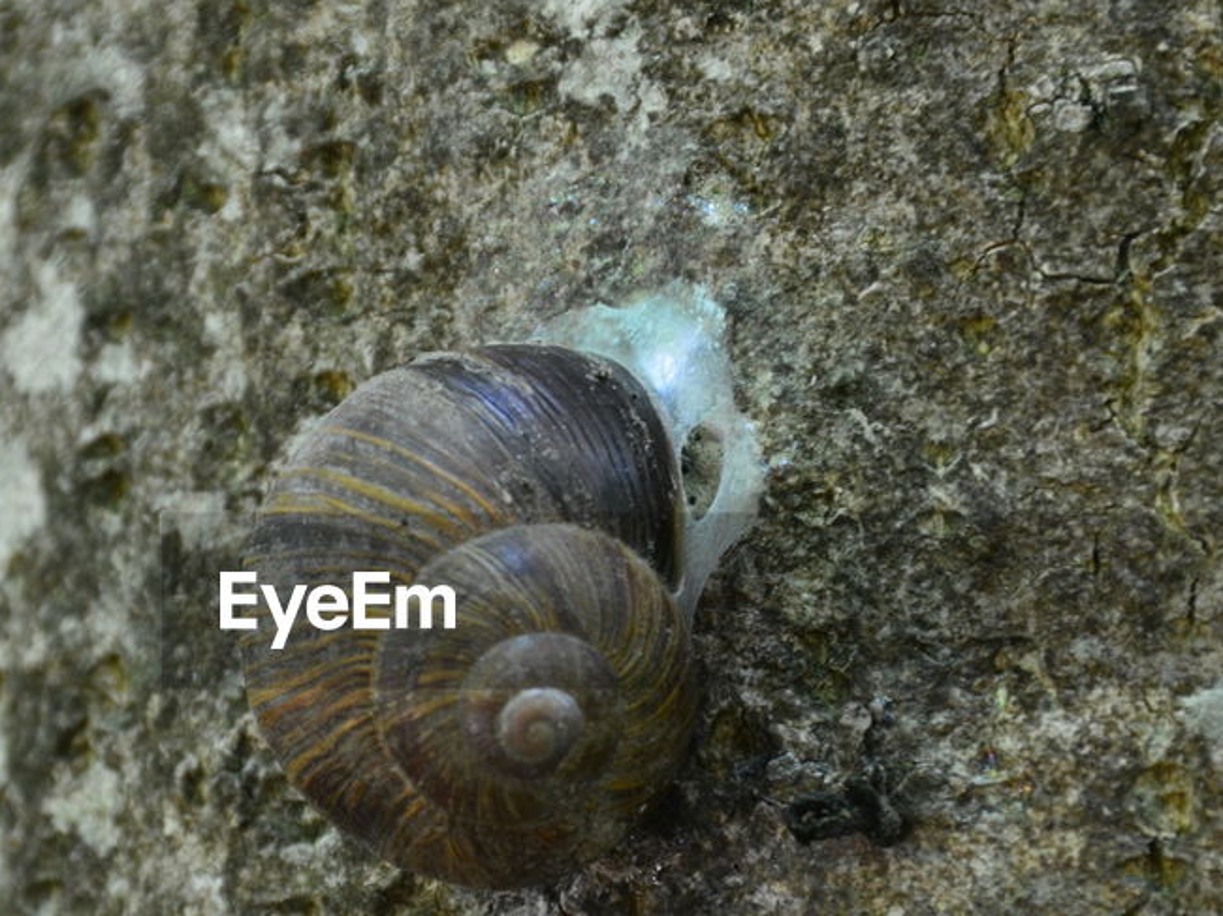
Query: closer to camera: the brown striped snail shell seen at (524, 585) or the surface at (211, 441)?
Result: The closer one is the brown striped snail shell seen at (524, 585).
Query: Please compute the straight-line distance between the brown striped snail shell seen at (524, 585) and the surface at (789, 185).
Result: Roughly 3.7 centimetres.
Query: distance from camera to the surface at (1073, 877)?
Result: Looks like 17.3 centimetres.
Query: please estimate depth for the surface at (969, 164)
Result: 18.1 centimetres from the camera.
Query: Less than 40 centimetres between the lens and the surface at (789, 185)? Return a boolean.
Result: True
Query: Could you work out the distance between the surface at (211, 441) and the surface at (969, 164)?
Result: Around 6.3 centimetres, point to point.
